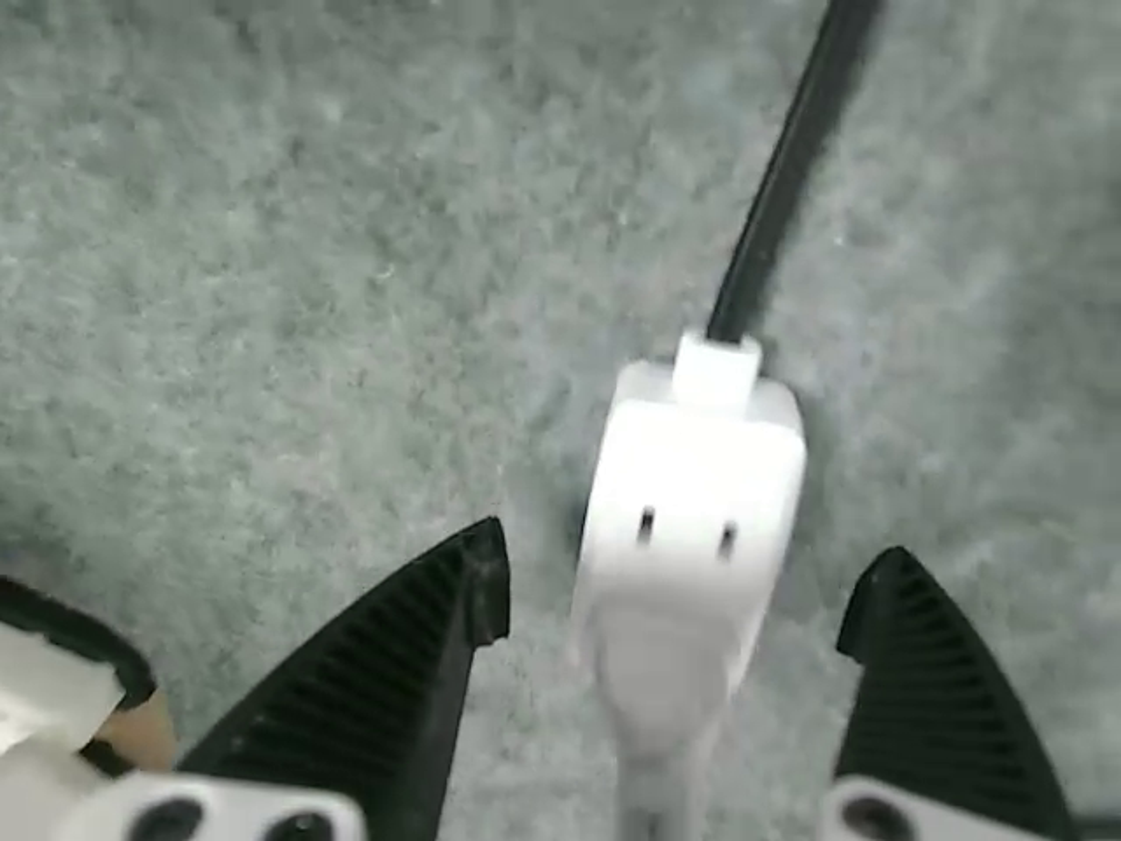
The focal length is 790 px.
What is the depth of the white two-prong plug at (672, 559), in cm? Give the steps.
Physical size ≈ 3.1 cm
Opposite edges: (584, 541), (774, 581)
Size in pixels = sqrt((774 - 584)^2 + (581 - 541)^2) = 194 px
Depth = focal length * physical size / size in pixels = 790 * 3.1 / 194 = 12.6 cm
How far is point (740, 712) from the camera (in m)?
0.171
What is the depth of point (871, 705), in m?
0.089
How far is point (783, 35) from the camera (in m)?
0.107
